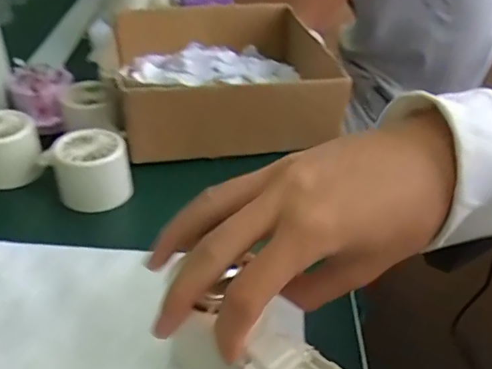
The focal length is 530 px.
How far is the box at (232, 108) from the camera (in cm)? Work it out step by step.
Edge pixels: (120, 96), (351, 80)
Physical span ~ 24.1 cm
Span in pixels = sqrt((351 - 120)**2 + (96 - 80)**2) = 232 px
Depth = focal length * physical span / span in pixels = 530 * 24.1 / 232 = 55.1 cm
